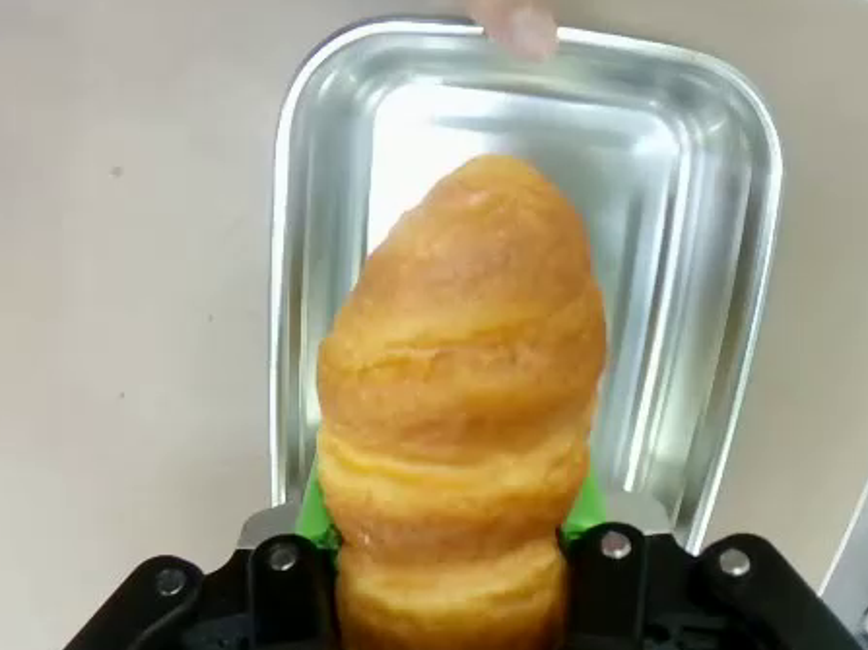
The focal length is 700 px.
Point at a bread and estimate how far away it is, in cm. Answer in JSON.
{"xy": [463, 350], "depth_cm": 9.8}
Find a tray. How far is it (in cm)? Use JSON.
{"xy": [653, 134], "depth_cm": 21.0}
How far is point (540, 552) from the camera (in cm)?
10.3
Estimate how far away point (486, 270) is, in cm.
9.9
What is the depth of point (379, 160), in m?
0.219
